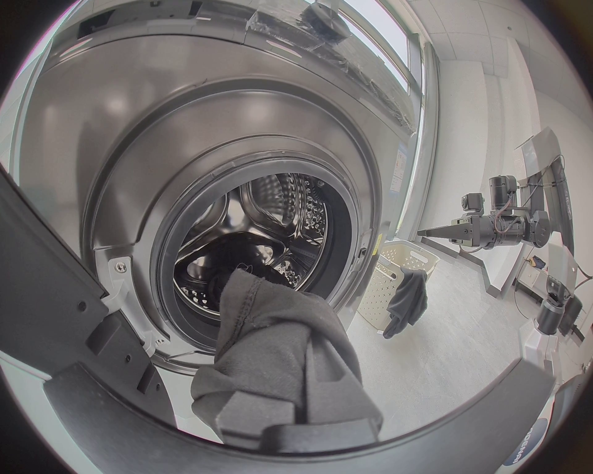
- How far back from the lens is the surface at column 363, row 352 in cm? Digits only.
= 53.5
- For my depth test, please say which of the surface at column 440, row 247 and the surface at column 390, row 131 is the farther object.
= surface at column 440, row 247
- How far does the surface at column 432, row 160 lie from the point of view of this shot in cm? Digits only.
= 147.3
